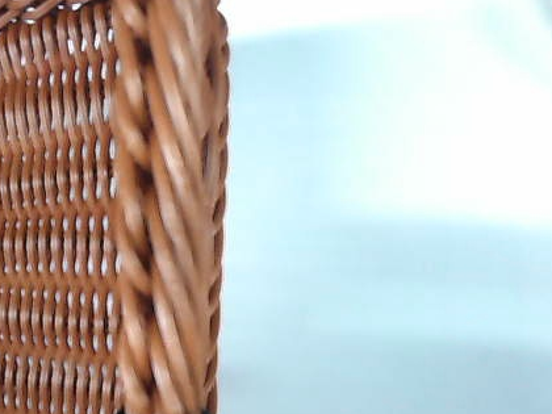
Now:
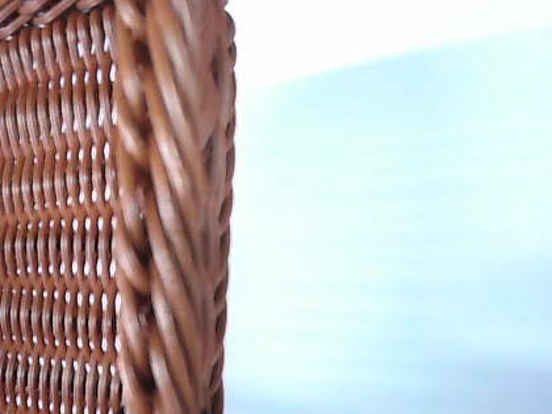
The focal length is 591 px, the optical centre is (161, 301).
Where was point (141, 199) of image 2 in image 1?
moved
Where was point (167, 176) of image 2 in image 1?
moved
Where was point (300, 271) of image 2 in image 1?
hidden
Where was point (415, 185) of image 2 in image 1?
hidden
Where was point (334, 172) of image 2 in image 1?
hidden
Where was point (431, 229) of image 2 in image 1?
hidden
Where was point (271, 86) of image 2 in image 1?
out of view
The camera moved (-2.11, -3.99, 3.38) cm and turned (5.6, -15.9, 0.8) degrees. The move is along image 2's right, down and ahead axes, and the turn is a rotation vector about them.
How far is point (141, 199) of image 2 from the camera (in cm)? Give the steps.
Same point in image 1: it moved, so can't triangulate
Depth: about 10.3 cm
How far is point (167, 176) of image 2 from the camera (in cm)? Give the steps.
Same point in image 1: it moved, so can't triangulate
Depth: about 10.1 cm
